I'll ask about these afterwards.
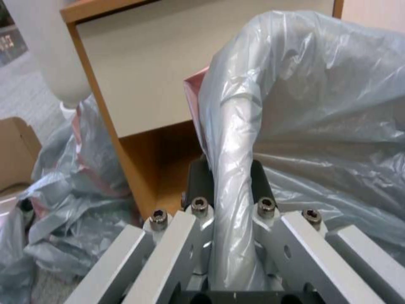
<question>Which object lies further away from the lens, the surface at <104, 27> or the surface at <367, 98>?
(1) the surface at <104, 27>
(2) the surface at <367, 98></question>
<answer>1</answer>
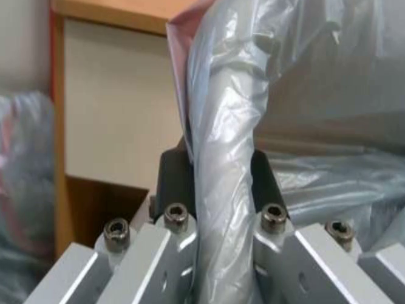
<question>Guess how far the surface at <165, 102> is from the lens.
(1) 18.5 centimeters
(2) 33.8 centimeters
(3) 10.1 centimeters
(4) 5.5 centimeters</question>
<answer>2</answer>
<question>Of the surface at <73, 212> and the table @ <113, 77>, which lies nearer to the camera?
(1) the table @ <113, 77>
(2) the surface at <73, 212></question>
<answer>1</answer>
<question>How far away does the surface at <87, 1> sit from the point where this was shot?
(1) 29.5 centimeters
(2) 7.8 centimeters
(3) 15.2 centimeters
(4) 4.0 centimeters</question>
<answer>1</answer>
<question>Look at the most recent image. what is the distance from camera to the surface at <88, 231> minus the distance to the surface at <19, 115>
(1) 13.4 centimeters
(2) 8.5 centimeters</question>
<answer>2</answer>
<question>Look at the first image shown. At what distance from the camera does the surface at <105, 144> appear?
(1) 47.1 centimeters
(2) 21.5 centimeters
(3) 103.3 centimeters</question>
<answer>1</answer>
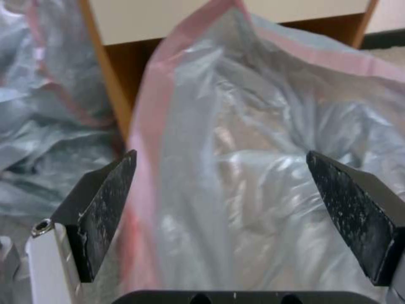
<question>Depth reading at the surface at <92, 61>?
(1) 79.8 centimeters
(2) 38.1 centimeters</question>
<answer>2</answer>
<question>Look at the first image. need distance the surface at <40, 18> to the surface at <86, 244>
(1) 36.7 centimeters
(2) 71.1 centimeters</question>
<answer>2</answer>
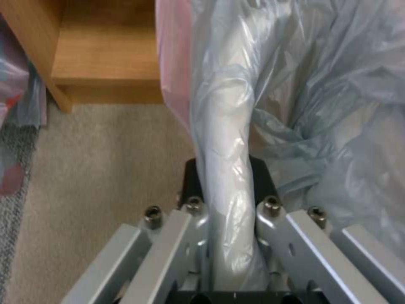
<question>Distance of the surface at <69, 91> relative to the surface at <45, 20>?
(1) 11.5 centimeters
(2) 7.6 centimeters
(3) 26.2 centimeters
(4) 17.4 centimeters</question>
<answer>2</answer>
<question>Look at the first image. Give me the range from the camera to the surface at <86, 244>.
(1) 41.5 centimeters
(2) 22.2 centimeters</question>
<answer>1</answer>
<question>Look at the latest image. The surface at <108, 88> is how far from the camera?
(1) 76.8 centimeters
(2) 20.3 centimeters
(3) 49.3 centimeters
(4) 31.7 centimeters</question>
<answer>4</answer>
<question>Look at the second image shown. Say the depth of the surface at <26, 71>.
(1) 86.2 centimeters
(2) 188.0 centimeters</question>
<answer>1</answer>
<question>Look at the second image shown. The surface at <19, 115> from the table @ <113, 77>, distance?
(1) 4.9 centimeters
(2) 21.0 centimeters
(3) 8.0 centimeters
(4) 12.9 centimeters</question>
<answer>2</answer>
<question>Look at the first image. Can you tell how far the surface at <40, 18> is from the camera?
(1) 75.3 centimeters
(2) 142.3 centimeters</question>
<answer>1</answer>
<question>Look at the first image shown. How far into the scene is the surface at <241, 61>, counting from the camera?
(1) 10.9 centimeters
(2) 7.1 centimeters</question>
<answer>1</answer>
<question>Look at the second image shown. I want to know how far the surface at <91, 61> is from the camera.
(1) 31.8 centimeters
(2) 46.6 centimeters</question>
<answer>1</answer>
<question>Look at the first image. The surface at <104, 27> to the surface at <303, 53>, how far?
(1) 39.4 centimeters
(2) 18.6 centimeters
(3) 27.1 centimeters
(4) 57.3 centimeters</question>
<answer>3</answer>
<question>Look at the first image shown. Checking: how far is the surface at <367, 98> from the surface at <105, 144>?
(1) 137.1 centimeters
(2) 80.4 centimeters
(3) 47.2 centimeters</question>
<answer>3</answer>
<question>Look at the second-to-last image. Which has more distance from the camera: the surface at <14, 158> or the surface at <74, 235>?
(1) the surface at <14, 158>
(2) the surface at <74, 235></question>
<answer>1</answer>
